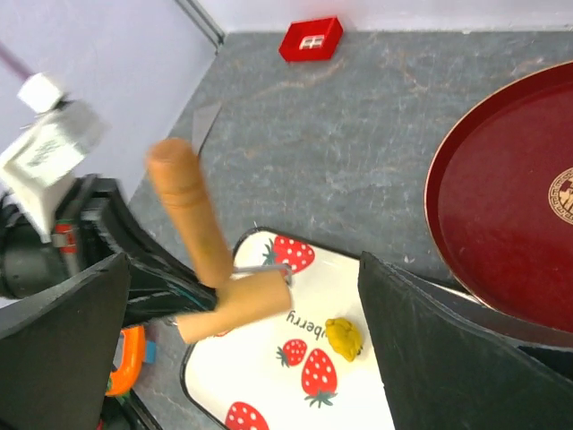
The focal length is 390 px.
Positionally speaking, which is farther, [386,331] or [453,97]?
[453,97]

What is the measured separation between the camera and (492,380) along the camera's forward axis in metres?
0.07

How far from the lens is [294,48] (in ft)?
2.28

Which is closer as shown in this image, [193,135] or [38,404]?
[38,404]

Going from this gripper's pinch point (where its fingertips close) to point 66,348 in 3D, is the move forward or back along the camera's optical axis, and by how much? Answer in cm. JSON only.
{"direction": "back", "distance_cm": 5.7}

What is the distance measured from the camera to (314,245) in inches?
21.18

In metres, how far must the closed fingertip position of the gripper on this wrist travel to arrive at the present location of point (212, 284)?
0.14

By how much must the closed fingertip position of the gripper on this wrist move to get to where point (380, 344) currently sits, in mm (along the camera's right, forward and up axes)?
(46, -21, -24)

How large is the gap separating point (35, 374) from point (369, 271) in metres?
0.10

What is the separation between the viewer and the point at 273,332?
0.52 m

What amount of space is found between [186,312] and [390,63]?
1.630 ft

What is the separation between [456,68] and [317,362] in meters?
0.43

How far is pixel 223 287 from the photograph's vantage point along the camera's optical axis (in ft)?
0.98

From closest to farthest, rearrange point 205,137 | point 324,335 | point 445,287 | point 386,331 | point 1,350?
point 1,350
point 386,331
point 445,287
point 324,335
point 205,137

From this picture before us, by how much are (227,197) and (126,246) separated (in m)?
0.42

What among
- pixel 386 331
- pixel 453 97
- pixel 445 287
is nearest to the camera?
pixel 386 331

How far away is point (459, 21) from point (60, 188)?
567mm

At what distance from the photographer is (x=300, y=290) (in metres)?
0.52

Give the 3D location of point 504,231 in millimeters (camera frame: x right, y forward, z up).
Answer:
(229, 433, -18)

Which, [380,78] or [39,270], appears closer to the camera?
[39,270]

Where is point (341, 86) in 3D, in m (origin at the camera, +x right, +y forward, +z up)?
(0.087, 0.635, 0.207)

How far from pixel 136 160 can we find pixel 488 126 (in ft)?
2.28

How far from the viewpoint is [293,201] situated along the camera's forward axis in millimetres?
592

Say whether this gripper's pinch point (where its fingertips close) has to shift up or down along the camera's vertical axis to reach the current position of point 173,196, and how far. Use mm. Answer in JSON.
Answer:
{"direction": "up", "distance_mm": 28}

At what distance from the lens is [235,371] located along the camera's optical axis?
1.704 ft

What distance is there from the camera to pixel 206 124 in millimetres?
774

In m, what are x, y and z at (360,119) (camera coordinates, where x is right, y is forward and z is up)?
(0.108, 0.590, 0.142)
